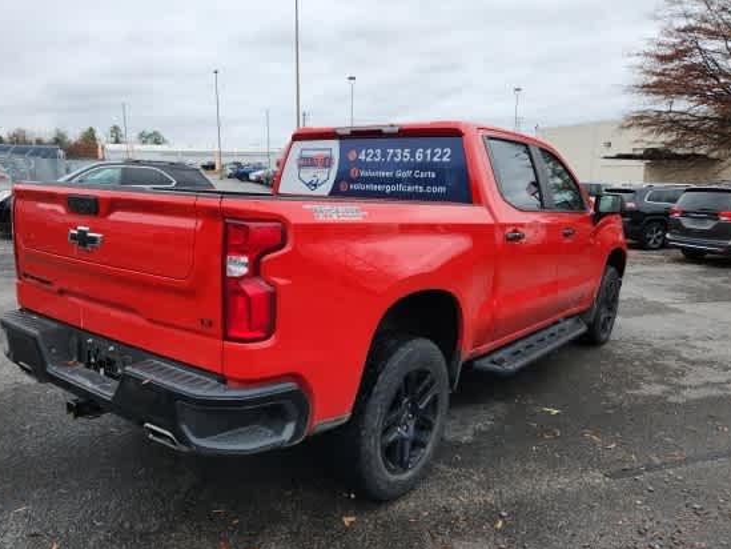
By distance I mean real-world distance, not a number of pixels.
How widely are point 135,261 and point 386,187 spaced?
2014mm

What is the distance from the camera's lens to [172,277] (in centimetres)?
232

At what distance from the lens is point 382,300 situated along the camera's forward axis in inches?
105

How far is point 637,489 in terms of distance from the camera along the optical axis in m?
3.23

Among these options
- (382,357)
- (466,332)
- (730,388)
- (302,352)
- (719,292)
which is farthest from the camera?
(719,292)

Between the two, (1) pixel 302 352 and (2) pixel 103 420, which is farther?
(2) pixel 103 420

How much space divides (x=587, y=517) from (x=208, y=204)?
233 centimetres

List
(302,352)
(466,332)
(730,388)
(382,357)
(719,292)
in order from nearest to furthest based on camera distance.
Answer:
(302,352) → (382,357) → (466,332) → (730,388) → (719,292)

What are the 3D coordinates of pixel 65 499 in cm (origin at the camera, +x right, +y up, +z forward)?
(-147, -110, 288)

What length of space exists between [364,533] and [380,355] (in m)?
0.82

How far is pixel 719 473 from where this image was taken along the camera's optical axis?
136 inches

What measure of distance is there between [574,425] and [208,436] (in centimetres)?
273

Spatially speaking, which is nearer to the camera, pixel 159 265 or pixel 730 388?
pixel 159 265

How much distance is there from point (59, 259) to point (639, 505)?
3.15 metres

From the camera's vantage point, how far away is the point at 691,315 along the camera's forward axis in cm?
766

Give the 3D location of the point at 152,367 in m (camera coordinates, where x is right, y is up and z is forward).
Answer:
(-0.87, -0.38, 2.40)

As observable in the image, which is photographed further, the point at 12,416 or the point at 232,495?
the point at 12,416

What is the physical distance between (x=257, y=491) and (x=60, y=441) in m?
1.33

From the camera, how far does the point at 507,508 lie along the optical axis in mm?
2991

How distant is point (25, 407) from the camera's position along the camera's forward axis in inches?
155

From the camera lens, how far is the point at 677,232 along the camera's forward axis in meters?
12.4

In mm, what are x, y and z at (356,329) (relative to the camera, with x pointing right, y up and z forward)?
(-40, -236, 2547)

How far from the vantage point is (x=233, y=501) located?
2.93 m
